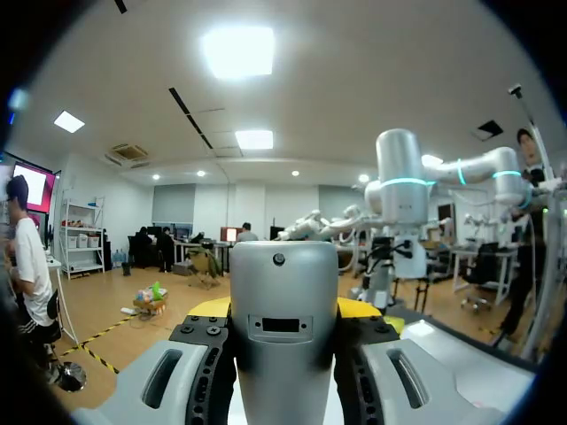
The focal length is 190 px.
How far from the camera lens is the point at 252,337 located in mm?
68

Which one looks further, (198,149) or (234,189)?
(234,189)

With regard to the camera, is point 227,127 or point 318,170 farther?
point 318,170

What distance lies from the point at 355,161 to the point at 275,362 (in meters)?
4.179

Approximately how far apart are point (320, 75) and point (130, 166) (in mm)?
4465

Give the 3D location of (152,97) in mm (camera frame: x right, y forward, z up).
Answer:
(-1648, 1469, 1479)

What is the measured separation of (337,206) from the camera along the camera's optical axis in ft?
15.956

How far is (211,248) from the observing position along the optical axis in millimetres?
4327

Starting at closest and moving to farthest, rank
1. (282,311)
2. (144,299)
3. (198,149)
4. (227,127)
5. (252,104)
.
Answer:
(282,311) → (144,299) → (252,104) → (227,127) → (198,149)

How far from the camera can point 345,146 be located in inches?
123.23

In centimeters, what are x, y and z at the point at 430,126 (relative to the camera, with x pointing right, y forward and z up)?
(215.5, 197.8, 141.3)

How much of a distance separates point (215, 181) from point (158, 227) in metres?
2.137

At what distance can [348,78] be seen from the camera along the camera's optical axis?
1501mm

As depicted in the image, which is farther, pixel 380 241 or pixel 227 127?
pixel 227 127

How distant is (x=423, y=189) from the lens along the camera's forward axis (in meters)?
0.270

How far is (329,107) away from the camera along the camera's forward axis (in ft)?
6.842

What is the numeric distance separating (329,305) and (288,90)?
2282 millimetres

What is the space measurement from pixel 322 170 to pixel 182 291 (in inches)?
151.14

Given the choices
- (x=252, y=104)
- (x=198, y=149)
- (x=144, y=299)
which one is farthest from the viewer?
(x=198, y=149)

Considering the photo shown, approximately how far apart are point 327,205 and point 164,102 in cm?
427.8

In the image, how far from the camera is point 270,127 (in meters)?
2.595

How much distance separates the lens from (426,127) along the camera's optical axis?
2045 millimetres

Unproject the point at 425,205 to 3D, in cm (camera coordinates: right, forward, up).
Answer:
(24.6, 27.0, 2.4)
